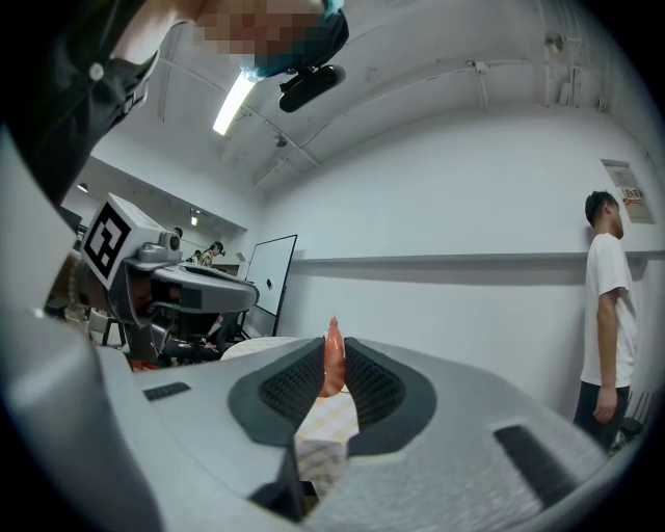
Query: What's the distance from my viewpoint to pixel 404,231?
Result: 105.5 centimetres or so.
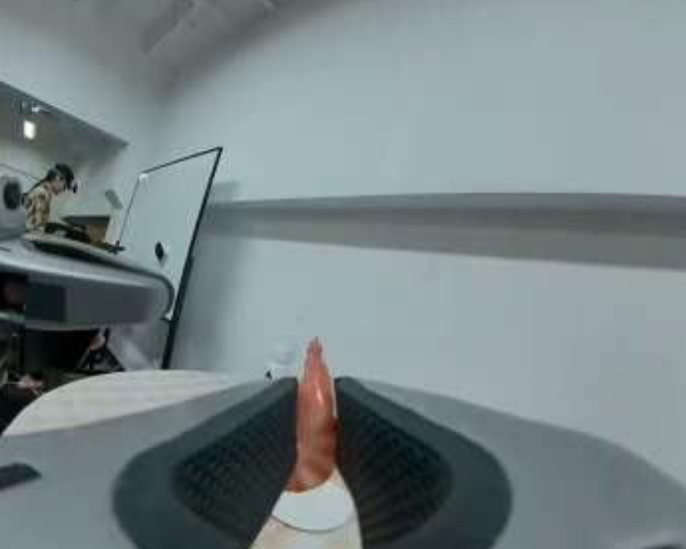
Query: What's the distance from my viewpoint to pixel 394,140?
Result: 99.1 centimetres or so.
